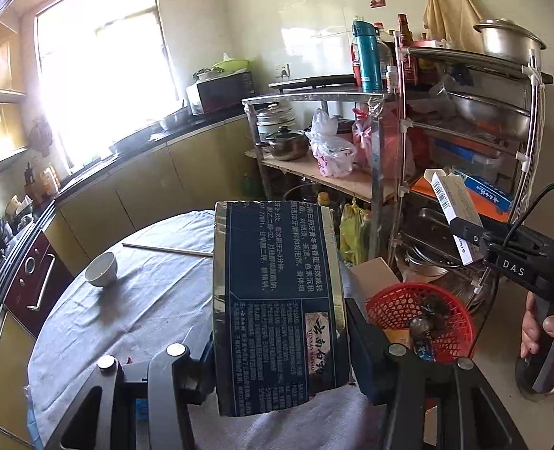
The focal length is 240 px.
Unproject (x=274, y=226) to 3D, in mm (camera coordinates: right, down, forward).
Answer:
(-1, 1, 105)

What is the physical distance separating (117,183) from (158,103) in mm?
903

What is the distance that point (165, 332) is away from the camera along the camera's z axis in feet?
1.296

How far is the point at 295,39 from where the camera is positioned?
1213 millimetres

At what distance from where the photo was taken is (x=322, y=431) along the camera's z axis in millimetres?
220

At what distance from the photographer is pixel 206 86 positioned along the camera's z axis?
1499 mm

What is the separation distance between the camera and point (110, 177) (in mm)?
1263

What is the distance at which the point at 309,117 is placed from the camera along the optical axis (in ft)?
4.658

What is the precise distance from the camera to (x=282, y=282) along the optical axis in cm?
9.4

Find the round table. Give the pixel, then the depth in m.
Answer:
(157,297), 0.474 m

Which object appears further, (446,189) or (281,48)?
(281,48)

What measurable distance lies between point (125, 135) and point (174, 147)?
0.377m

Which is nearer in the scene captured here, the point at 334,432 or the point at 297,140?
the point at 334,432

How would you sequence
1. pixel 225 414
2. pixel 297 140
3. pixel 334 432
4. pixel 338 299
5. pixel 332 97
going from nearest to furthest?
1. pixel 225 414
2. pixel 338 299
3. pixel 334 432
4. pixel 332 97
5. pixel 297 140

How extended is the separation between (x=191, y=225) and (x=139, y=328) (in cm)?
36.0

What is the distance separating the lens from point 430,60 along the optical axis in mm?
557

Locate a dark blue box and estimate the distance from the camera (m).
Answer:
(278, 301), 0.091 m

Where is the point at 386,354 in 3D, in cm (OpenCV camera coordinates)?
(3.7, 4.4, 6.9)

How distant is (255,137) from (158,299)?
844 mm
